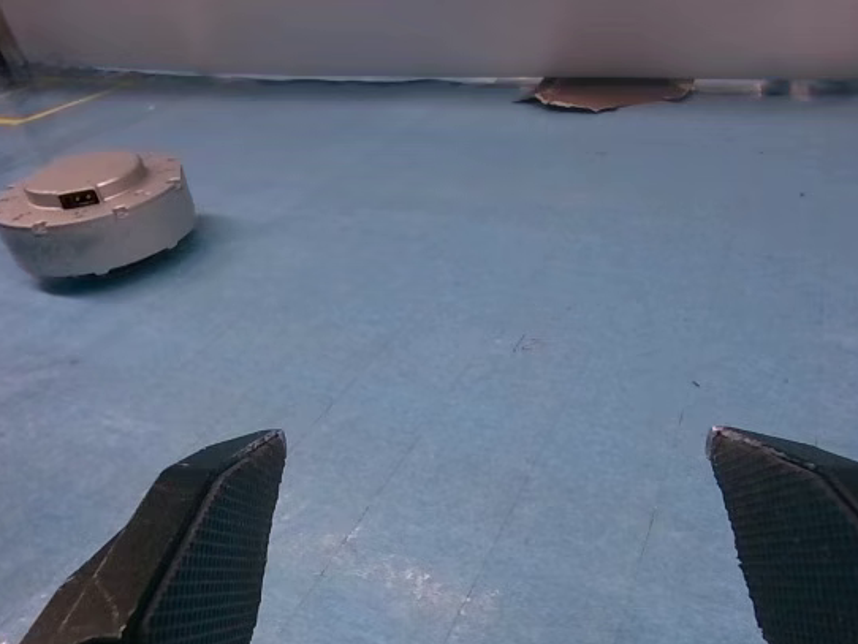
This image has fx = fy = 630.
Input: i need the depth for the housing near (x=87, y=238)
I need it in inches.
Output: The camera is separated from the housing near (x=87, y=238) by 12.5 inches.
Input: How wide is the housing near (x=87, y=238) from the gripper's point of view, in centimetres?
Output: A gripper closing on the housing near (x=87, y=238) needs an opening of about 9.8 centimetres.
